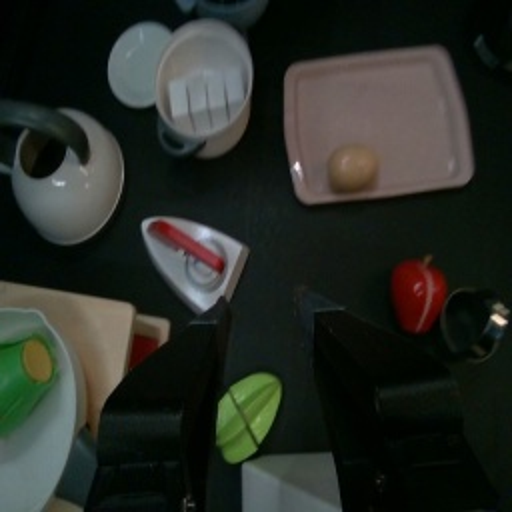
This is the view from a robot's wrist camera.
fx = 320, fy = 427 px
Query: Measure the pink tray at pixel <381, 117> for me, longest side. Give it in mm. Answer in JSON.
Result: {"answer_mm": 239}
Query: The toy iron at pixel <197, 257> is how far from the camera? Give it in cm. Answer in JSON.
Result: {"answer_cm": 32.4}
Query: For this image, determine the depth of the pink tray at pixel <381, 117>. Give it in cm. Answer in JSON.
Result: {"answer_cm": 40.6}
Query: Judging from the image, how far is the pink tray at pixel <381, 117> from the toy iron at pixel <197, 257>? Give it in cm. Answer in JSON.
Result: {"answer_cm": 27.5}
